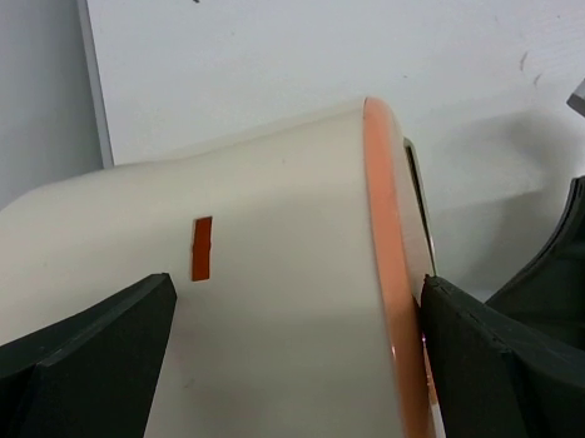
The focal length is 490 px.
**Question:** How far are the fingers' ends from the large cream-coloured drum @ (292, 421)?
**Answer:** Around 1.5 inches to the large cream-coloured drum @ (292, 421).

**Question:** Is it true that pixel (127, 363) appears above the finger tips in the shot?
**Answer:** No.

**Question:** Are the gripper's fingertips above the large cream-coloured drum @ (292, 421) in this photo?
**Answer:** Yes.

